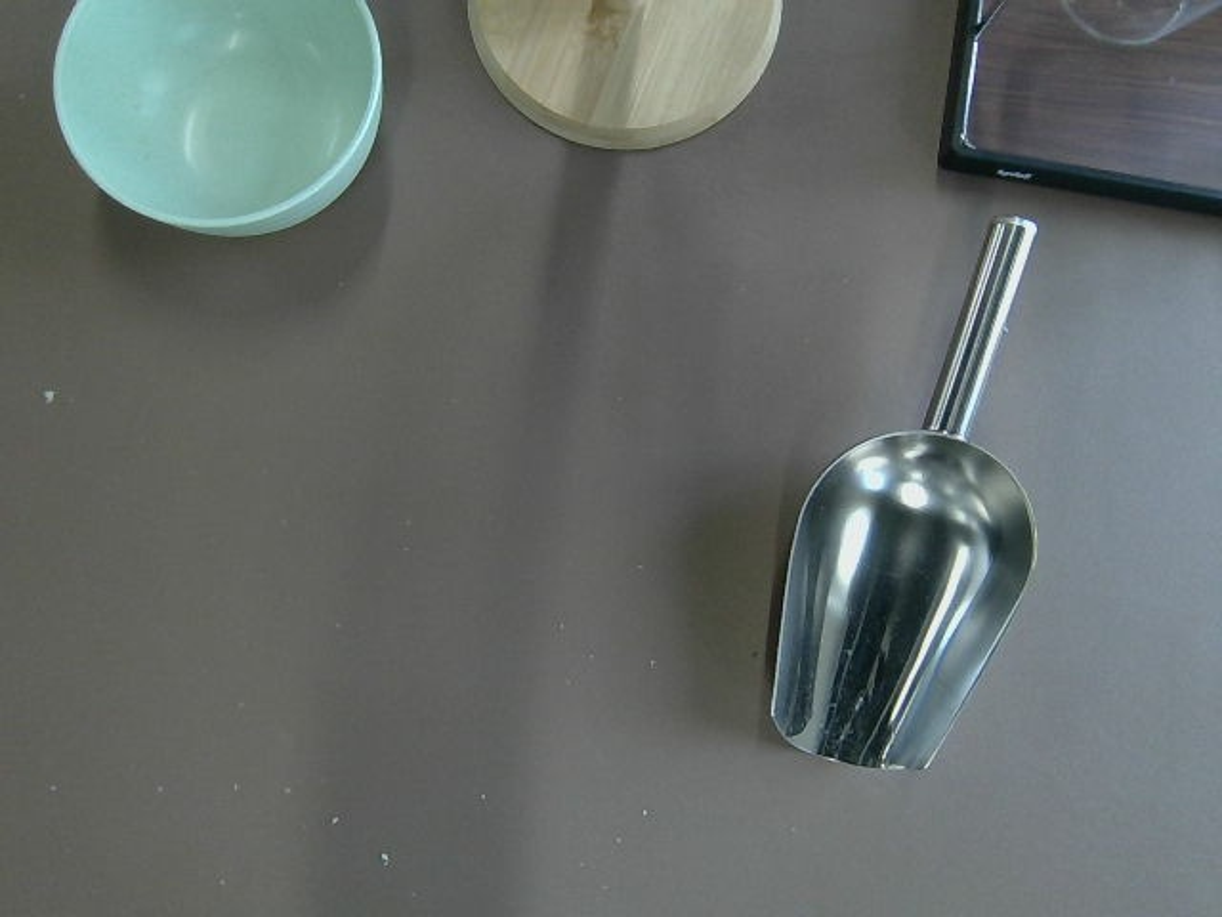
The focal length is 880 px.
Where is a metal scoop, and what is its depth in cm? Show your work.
Location: (913, 539)
Edges: (849, 452), (1033, 544)
Apparent size = sqrt((1033 - 849)^2 + (544 - 452)^2) = 206 px
True size: about 8.3 cm
Depth = focal length * true size / apparent size = 880 * 8.3 / 206 = 35.5 cm
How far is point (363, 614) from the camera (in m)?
0.392
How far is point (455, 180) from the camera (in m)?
0.417
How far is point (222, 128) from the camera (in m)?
0.405
